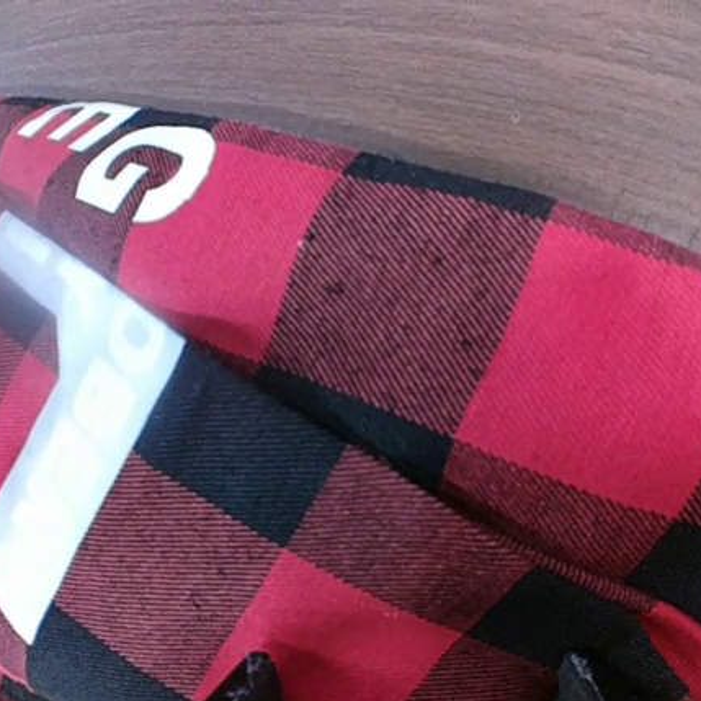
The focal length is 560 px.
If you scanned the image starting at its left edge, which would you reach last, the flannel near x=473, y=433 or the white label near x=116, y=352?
the flannel

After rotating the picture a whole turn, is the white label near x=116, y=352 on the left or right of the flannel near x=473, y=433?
left

